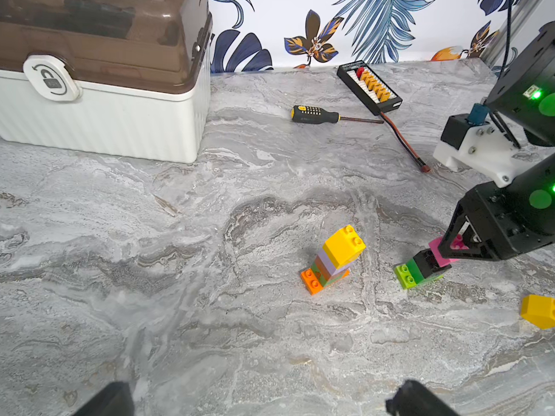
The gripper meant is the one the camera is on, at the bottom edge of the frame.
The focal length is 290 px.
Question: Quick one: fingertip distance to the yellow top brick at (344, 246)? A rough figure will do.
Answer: approximately 247mm

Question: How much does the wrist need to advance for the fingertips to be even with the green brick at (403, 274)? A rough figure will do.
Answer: approximately 277mm

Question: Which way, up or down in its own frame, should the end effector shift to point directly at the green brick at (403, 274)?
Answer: down

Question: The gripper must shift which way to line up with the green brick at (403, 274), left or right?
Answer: right

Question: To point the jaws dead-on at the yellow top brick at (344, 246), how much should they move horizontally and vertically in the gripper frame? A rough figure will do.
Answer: 89mm right, 66mm down

